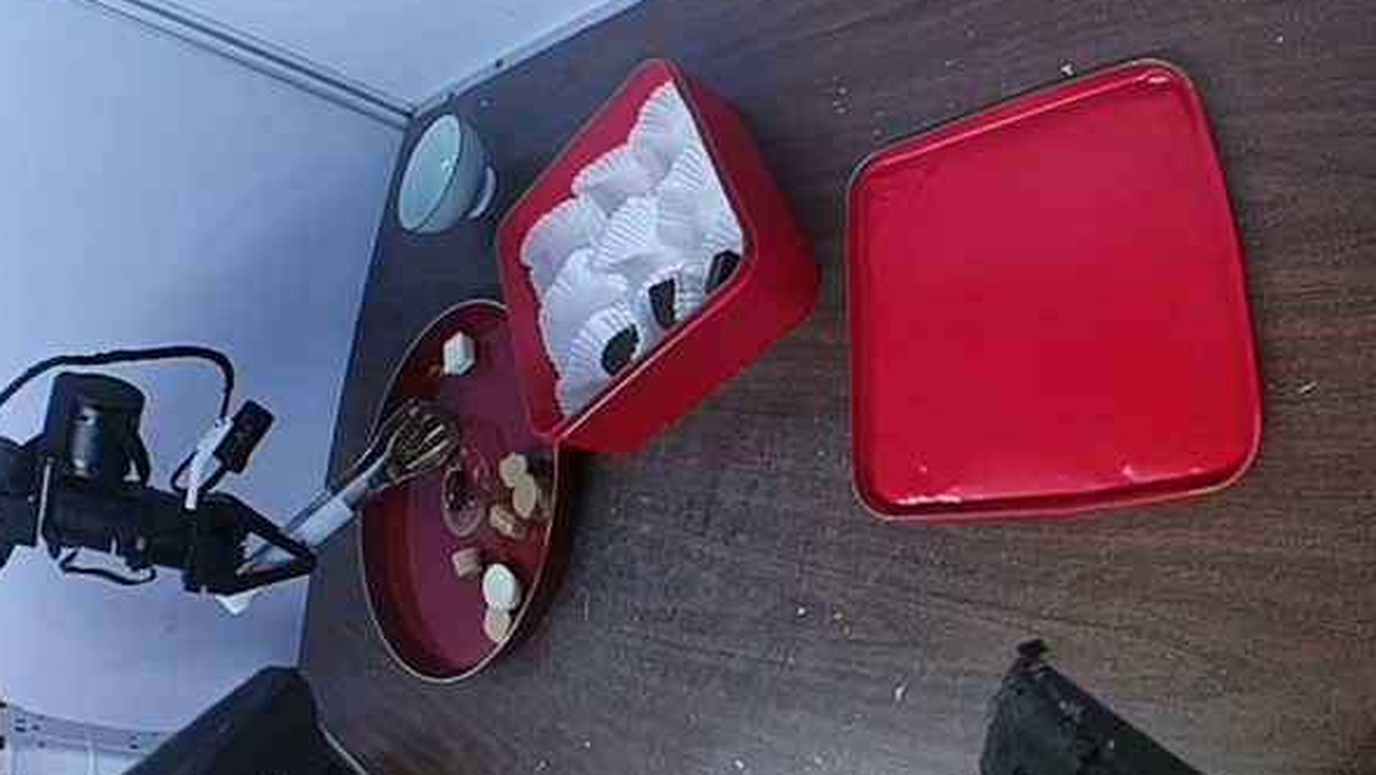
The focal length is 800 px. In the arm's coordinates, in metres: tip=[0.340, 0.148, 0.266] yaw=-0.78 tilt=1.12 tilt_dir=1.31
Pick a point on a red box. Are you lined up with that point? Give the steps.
Red box: pixel (771, 291)
Spot straight below the gripper: (1121, 641)
Gap right in the picture ≈ -0.129 m
Gap up in the picture ≈ 0.189 m
Picture right, in the arm's axes = (cos(yaw), sin(yaw)) = (cos(-0.78), sin(-0.78)) = (0.711, -0.703)
Picture up, in the arm's axes = (-sin(yaw), cos(yaw)) = (0.703, 0.711)
Move = gap right × picture right + gap up × picture up = -0.129 × (0.711, -0.703) + 0.189 × (0.703, 0.711) = (0.041, 0.225) m
New position = tip + move = (0.340, 0.148) + (0.041, 0.225) = (0.381, 0.373) m
Distance to move = √(0.041² + 0.225²) = 0.229 m
Lined up (within 0.02 m)? 0.229 ≥ 0.02, so no
